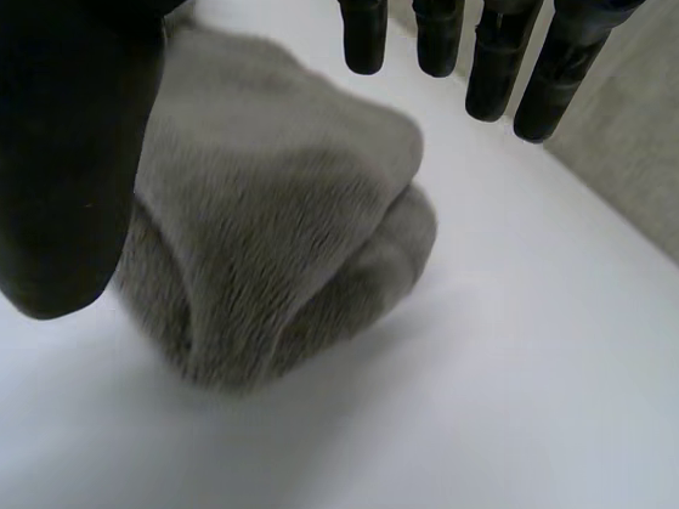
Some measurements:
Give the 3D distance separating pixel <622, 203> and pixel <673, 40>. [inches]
8.1 in
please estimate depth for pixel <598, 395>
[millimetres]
347 mm
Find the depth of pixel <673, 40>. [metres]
0.570 m
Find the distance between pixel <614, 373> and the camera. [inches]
14.6 in
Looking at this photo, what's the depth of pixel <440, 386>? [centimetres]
30.0 cm
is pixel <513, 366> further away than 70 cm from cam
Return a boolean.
False
